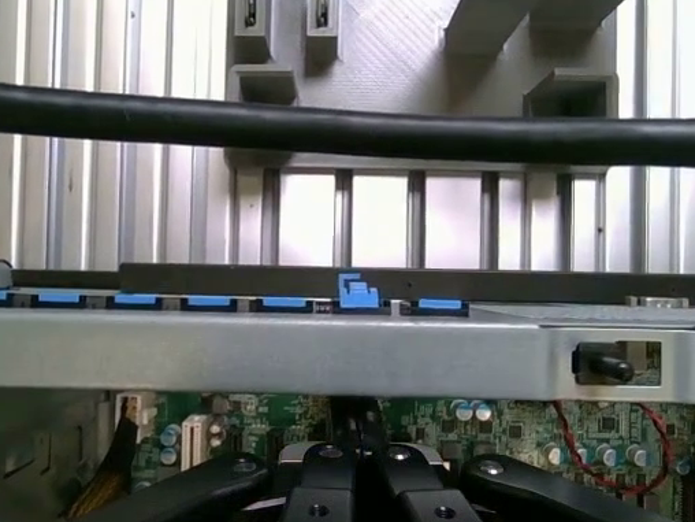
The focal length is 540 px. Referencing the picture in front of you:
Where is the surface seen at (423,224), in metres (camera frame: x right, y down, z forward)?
(0.041, -0.020, 0.296)

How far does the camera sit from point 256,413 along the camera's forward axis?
26.8 centimetres

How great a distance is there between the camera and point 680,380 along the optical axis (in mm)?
123

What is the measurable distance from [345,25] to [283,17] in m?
0.03

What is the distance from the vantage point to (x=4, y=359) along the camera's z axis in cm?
11.5

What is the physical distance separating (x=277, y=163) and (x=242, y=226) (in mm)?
39

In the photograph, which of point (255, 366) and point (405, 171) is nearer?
point (255, 366)

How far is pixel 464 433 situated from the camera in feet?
0.89

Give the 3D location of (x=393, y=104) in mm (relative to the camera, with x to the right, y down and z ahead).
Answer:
(24, -83, 290)

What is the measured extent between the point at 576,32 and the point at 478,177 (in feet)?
0.30

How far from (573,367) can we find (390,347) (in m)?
0.04

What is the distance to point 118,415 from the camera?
0.24m

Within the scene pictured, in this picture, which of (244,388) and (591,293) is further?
(591,293)

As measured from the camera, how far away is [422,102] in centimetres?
29.1

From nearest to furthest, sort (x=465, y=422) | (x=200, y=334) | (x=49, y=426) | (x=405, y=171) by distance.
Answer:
(x=200, y=334) < (x=49, y=426) < (x=465, y=422) < (x=405, y=171)

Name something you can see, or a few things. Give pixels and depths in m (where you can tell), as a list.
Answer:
- black cable [312,125]
- case wall [286,352]: 0.118 m

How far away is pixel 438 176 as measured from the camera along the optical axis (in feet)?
0.98

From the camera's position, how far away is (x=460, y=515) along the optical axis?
88mm
